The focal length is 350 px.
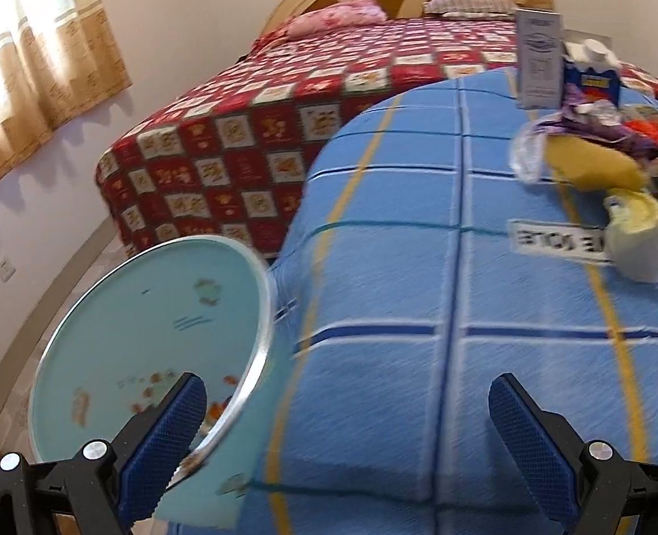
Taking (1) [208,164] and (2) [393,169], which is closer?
(2) [393,169]

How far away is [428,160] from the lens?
272 mm

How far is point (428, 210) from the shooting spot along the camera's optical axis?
216 millimetres

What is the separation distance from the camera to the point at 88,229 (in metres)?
1.583

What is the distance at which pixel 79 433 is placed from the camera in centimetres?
21.6

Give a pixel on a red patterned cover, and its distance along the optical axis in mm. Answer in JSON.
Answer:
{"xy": [290, 102], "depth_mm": 657}

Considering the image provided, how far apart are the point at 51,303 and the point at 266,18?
2.382 m

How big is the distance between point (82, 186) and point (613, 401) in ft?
6.822

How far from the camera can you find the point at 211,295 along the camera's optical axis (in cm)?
31.6

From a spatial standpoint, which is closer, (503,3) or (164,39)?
(503,3)

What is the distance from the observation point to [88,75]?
4.502ft

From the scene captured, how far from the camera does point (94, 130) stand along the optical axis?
1.559 meters

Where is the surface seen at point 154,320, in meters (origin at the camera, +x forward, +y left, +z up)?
(0.318, 0.173, -0.051)

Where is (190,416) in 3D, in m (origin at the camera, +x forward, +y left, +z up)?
(0.095, 0.043, -0.045)

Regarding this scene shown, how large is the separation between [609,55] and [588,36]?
3.4cm

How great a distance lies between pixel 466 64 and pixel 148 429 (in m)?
0.745

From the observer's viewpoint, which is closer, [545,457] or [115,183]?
[545,457]

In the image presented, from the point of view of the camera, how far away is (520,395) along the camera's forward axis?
87 millimetres
